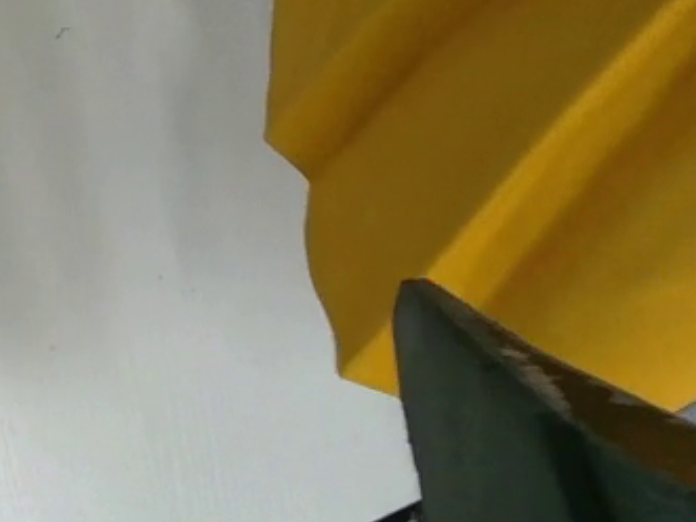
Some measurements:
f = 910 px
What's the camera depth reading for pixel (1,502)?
Around 417 millimeters.
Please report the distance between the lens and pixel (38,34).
Somewhere near 437 millimeters.
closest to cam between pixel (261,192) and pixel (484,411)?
Pixel (484,411) sits closer.
